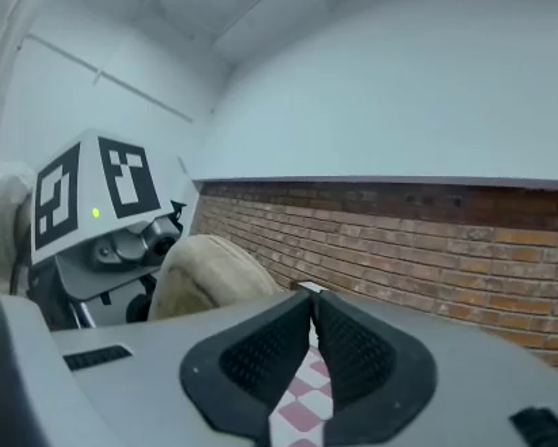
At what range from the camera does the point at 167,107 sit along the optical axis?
2.19 meters

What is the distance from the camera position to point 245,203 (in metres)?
1.67

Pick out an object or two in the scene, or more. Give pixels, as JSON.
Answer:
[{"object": "glasses case", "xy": [209, 271]}]

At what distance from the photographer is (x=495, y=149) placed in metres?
0.42

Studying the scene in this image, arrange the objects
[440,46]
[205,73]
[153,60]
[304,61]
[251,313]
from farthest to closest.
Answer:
[205,73] → [153,60] → [304,61] → [440,46] → [251,313]

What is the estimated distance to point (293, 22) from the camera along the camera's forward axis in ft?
5.19

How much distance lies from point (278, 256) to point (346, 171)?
2.173ft

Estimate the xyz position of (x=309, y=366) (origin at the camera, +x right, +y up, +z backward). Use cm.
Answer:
(7.8, -44.3, -57.7)

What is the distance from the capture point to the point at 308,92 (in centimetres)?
122.4

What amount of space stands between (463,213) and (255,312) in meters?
0.85

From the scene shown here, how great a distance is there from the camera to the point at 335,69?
3.533 feet

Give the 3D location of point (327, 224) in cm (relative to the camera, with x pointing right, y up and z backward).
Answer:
(24.7, -0.6, -104.4)

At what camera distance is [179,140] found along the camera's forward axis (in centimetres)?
238.2

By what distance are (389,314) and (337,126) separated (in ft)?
3.52

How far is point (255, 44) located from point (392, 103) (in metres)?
2.32

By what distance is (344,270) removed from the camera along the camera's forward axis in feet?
3.01

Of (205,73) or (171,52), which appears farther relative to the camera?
(205,73)

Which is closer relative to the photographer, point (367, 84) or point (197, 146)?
point (367, 84)
